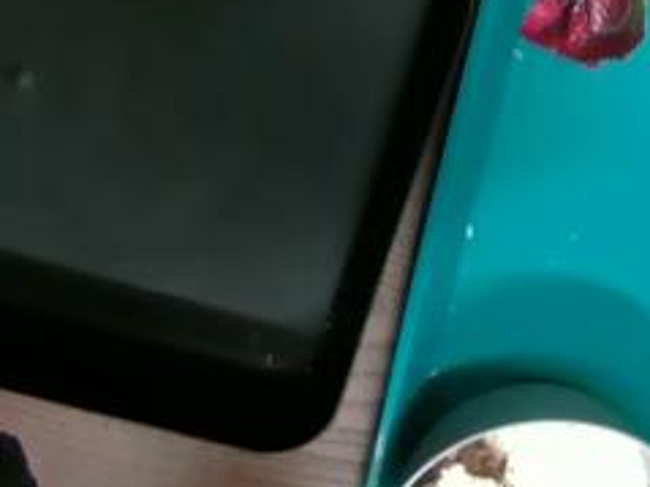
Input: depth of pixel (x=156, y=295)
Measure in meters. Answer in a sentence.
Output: Measured from the camera, pixel (x=156, y=295) is 0.340 meters away.
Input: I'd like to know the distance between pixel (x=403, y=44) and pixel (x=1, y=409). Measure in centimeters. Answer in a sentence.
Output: Measured in 3D, the distance from pixel (x=403, y=44) to pixel (x=1, y=409) is 20.8 centimeters.
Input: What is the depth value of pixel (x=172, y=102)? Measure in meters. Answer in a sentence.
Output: The distance between the lens and pixel (x=172, y=102) is 0.312 meters.
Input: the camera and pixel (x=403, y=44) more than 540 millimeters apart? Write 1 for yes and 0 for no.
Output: 0
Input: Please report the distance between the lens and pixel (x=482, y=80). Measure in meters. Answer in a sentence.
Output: The camera sees pixel (x=482, y=80) at a depth of 0.296 meters.
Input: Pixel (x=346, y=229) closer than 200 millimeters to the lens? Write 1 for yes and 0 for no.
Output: 0
